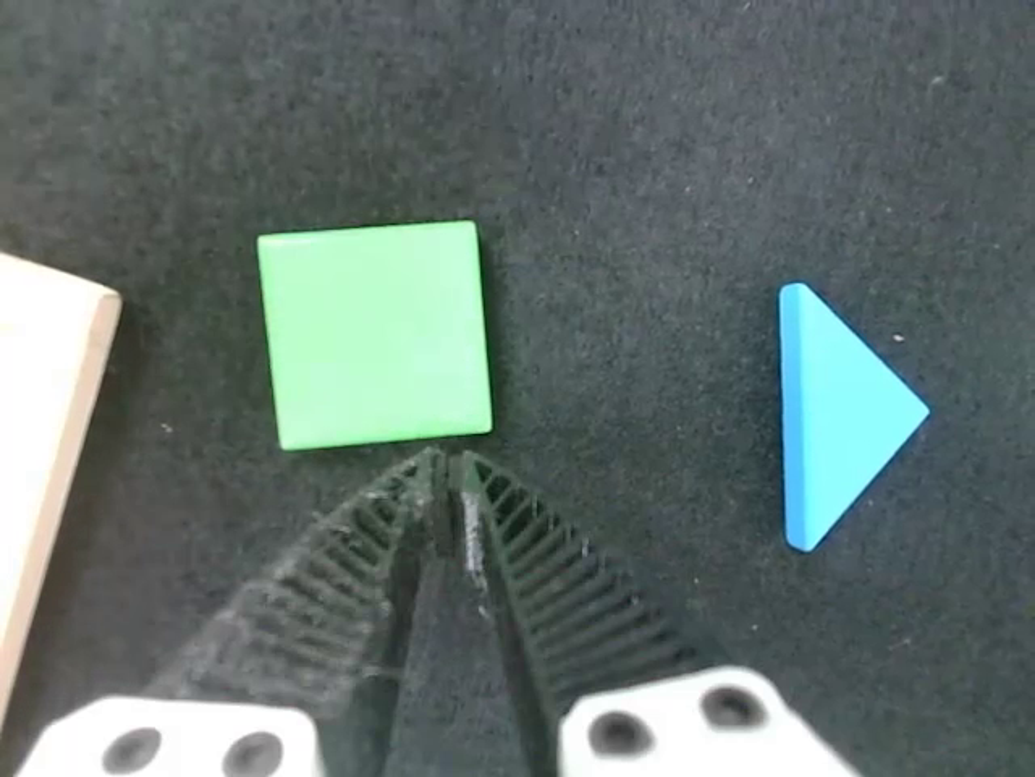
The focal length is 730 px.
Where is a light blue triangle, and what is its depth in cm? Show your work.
Location: (841, 413)
Edges: (782, 417), (929, 413)
Size in pixels = sqrt((929 - 782)^2 + (417 - 413)^2) = 147 px
Actual size: about 2.5 cm
Depth = focal length * actual size / size in pixels = 730 * 2.5 / 147 = 12.4 cm
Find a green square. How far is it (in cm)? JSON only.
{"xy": [375, 332], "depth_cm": 12.3}
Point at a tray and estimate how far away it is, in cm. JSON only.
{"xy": [41, 439], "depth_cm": 12.5}
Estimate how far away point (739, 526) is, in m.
0.140
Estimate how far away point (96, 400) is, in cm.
12.9
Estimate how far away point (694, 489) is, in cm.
13.9
